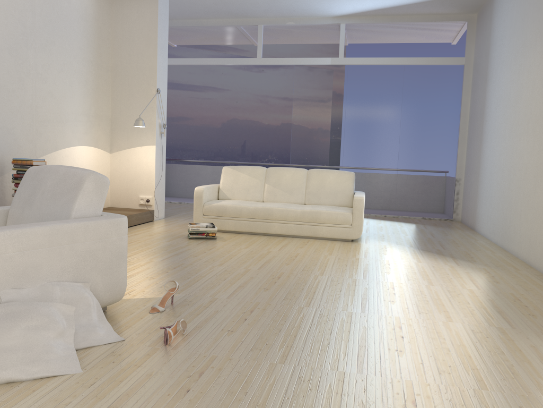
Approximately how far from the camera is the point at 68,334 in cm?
217

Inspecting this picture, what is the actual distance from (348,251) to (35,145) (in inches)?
146

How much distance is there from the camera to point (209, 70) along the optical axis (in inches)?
534

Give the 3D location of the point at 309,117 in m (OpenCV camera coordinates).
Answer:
(0.71, -1.62, 8.82)

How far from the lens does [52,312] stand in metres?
2.16

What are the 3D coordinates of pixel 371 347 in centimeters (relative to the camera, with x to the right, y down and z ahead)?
(52, 74, 244)

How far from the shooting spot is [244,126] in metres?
14.3

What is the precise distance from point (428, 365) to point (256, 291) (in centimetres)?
144

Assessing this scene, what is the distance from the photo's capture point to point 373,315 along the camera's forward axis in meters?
2.96

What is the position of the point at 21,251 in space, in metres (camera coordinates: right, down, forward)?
(-1.18, 0.22, 2.22)

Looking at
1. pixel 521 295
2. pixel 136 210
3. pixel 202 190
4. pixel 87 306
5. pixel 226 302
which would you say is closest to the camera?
pixel 87 306

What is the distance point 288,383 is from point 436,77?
24.7 feet

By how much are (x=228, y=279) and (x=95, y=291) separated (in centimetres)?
126

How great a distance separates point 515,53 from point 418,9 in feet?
8.98

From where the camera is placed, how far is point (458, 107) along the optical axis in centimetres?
828

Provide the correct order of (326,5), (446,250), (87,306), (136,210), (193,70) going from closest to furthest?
(87,306) < (446,250) < (136,210) < (326,5) < (193,70)

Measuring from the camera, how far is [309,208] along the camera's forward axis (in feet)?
19.1

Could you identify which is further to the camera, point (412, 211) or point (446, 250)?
point (412, 211)

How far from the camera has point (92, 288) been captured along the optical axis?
2588 mm

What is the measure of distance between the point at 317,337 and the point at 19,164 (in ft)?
12.1

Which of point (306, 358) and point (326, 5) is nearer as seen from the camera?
point (306, 358)

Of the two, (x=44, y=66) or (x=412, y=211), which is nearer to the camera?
(x=44, y=66)

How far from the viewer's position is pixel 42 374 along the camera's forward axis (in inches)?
77.1
